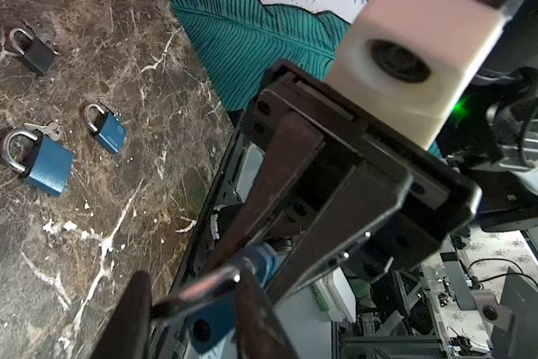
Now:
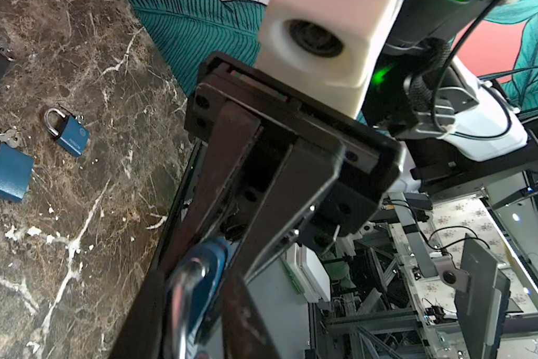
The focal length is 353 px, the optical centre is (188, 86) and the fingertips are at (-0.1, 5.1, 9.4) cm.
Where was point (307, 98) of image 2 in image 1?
[375, 121]
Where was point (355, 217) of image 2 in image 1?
[412, 252]
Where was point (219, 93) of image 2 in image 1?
[283, 102]
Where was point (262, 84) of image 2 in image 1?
[329, 99]
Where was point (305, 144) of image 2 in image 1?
[369, 167]
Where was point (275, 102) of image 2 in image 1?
[340, 120]
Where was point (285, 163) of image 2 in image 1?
[345, 183]
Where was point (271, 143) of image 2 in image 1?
[330, 160]
